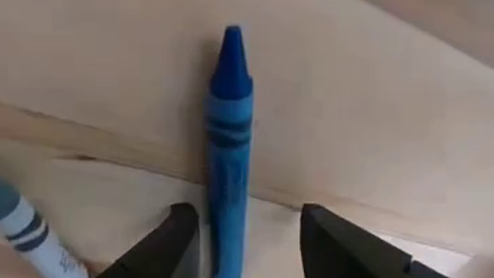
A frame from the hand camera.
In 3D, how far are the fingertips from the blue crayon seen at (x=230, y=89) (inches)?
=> Roughly 1.6 in.
